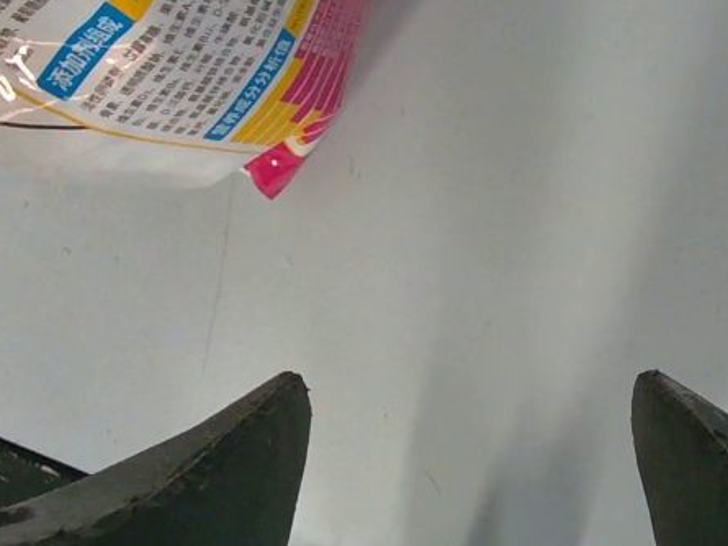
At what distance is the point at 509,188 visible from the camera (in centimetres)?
33.2

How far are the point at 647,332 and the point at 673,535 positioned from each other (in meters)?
0.222

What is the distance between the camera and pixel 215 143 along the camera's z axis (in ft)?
0.896

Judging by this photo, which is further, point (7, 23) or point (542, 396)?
point (542, 396)

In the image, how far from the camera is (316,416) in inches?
15.60

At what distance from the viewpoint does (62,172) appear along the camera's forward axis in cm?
24.7

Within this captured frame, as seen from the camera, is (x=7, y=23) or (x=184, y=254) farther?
(x=184, y=254)

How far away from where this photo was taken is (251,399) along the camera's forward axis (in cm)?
12.8

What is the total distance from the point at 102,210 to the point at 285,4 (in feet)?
0.774

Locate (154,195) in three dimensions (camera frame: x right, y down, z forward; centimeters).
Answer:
(-11.4, -4.3, 41.4)

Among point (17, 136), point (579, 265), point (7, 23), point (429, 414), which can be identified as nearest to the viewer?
point (7, 23)

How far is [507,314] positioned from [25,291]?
0.991 feet

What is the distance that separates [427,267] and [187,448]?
0.260m

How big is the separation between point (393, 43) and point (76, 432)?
31.2 cm

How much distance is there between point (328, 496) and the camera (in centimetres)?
40.2

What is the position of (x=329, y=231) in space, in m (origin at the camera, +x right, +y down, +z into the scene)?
(-0.016, -0.021, 0.374)

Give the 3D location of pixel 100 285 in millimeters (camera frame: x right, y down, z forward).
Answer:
(-152, 8, 441)

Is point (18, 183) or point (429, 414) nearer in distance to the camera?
point (429, 414)

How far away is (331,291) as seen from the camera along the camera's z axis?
380 millimetres

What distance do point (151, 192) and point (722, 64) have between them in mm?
302

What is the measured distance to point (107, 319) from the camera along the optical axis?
0.443 meters

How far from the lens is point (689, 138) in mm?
296

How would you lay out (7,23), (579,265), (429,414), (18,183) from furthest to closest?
(18,183) > (429,414) > (579,265) > (7,23)
